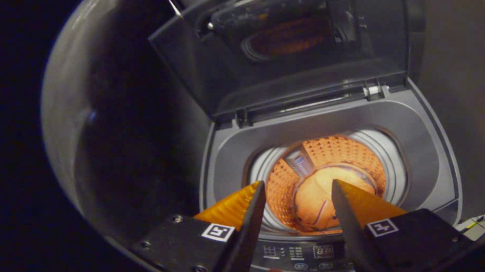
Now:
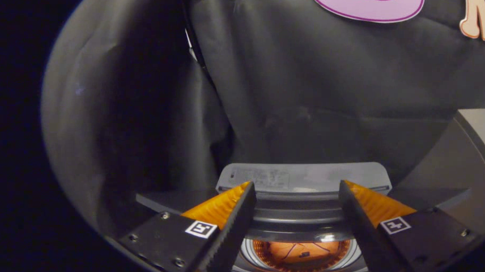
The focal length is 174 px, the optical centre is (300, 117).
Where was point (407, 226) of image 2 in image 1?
on the gripper
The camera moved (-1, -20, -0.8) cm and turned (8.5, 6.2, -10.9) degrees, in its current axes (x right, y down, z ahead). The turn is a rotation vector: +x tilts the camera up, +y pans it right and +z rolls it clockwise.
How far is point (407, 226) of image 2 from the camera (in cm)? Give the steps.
Match in image 1: it moves with the camera, so can't triangulate
Depth ≈ 5.7 cm
